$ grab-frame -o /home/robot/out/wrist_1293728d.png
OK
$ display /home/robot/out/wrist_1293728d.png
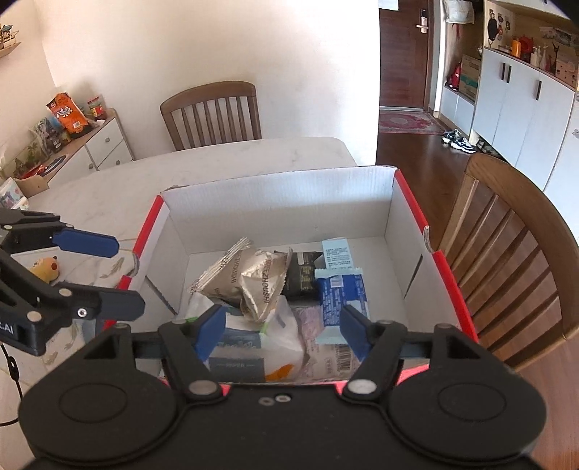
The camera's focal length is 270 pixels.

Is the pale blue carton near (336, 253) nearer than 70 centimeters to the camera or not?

Yep.

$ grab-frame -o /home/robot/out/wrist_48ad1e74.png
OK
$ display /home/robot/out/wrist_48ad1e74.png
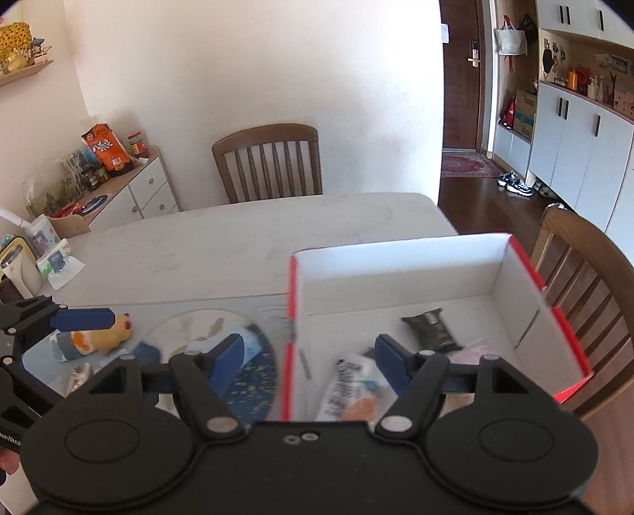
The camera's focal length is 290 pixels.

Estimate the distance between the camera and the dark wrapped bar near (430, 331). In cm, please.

32.2 centimeters.

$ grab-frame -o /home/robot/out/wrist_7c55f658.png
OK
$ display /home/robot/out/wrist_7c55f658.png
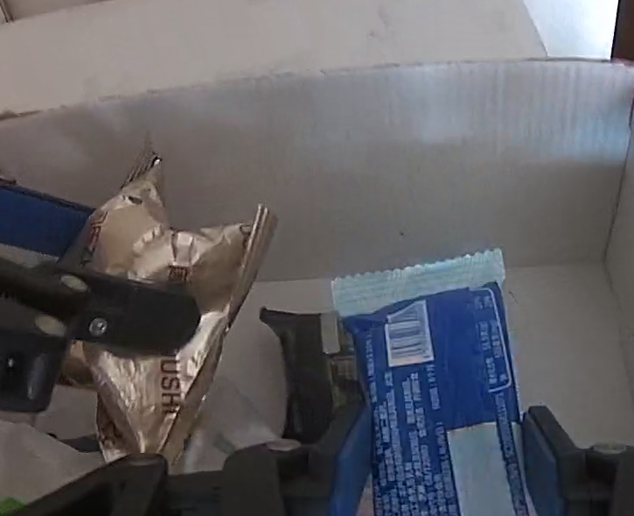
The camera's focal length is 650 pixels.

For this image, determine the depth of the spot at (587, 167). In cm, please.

24.2 centimeters.

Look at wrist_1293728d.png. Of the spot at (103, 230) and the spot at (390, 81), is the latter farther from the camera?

Yep.

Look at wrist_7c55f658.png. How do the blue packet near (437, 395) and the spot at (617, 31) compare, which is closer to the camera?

The blue packet near (437, 395).

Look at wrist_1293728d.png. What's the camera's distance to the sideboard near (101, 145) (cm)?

98.2 centimeters.

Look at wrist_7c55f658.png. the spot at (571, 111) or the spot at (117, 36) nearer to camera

The spot at (571, 111).

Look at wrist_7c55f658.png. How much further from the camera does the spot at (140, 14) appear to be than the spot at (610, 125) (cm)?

31.6 centimeters.

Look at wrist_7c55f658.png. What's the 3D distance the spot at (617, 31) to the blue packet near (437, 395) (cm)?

196.5 centimeters.

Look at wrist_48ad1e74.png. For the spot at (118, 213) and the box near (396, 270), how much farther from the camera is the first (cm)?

55.6 centimeters.

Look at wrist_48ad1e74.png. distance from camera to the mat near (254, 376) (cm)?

34.7 centimeters.

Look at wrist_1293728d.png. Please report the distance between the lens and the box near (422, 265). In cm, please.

22.4 centimeters.

